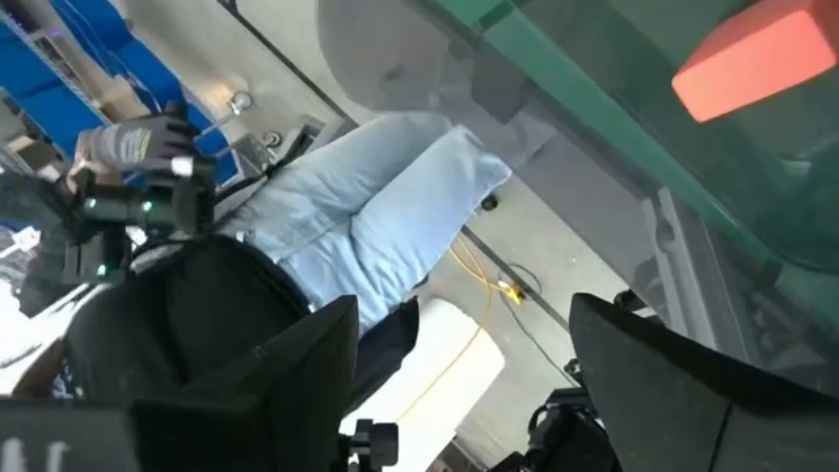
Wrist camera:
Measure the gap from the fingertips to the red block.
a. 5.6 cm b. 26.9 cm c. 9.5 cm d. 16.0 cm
c.

